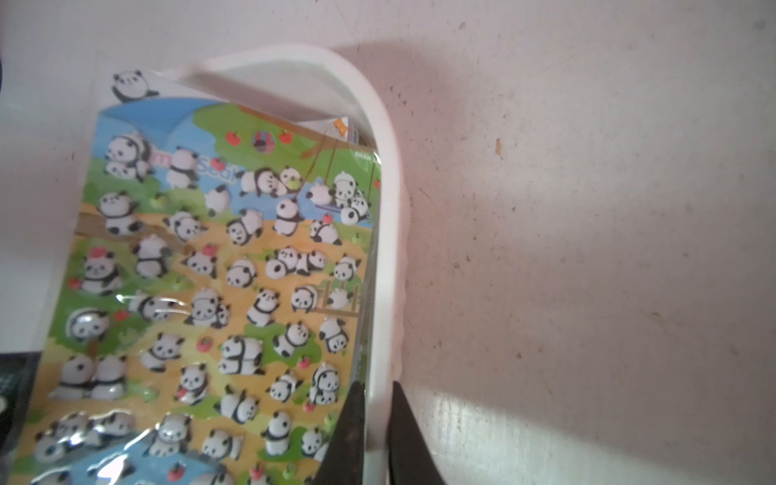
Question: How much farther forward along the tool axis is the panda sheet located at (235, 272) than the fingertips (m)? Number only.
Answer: 0.028

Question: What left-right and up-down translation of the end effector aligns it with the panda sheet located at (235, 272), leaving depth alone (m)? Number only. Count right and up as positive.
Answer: (-0.057, 0.030)

